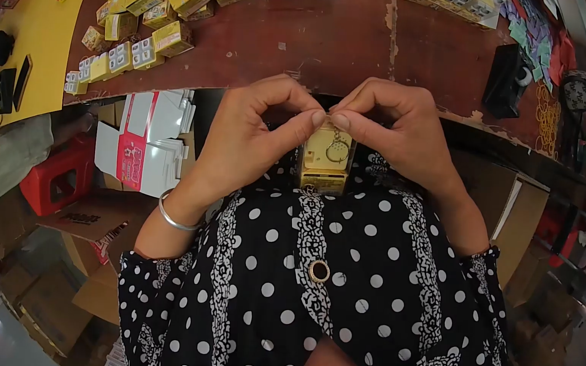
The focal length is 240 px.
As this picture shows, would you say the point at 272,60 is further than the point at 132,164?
No

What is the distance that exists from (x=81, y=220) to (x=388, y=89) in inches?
41.92

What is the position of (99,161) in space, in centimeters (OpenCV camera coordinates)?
(-86.4, -10.2, 78.5)

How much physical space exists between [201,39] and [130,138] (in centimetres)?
64.3

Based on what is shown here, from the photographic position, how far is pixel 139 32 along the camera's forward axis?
278mm

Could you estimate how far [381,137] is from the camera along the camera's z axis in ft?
0.602

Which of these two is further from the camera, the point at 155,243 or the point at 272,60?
the point at 272,60

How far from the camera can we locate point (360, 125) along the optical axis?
18.9 cm

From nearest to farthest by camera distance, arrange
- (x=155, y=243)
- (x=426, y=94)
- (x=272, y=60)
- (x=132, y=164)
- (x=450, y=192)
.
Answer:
(x=426, y=94) → (x=450, y=192) → (x=155, y=243) → (x=272, y=60) → (x=132, y=164)

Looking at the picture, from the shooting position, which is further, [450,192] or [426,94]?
[450,192]

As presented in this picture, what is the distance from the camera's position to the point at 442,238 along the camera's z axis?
180mm

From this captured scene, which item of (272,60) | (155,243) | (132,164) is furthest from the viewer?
(132,164)

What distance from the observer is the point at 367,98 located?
0.605 ft

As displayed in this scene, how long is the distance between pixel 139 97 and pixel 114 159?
0.289 meters

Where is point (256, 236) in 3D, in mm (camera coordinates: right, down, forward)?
(-30, 44, 188)

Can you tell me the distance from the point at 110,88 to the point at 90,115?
2.981 ft

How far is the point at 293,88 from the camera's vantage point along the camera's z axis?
0.185 m

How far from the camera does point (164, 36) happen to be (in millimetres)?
242

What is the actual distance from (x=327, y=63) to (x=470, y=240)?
31.4 cm

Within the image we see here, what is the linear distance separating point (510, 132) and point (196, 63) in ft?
1.994

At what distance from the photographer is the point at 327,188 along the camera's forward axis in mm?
250

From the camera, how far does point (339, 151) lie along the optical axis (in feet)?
0.756

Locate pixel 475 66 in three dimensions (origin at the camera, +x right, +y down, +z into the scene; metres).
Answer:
(0.331, -0.216, 0.292)
